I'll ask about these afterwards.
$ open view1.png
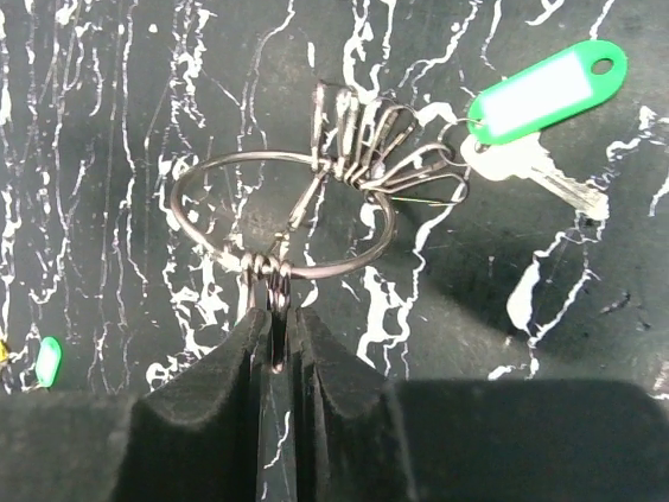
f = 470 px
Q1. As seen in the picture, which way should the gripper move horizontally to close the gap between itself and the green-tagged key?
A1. left

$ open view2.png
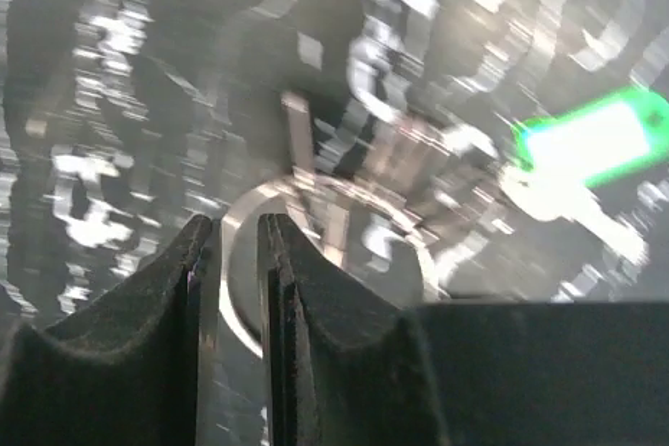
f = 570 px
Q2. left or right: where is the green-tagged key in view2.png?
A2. right

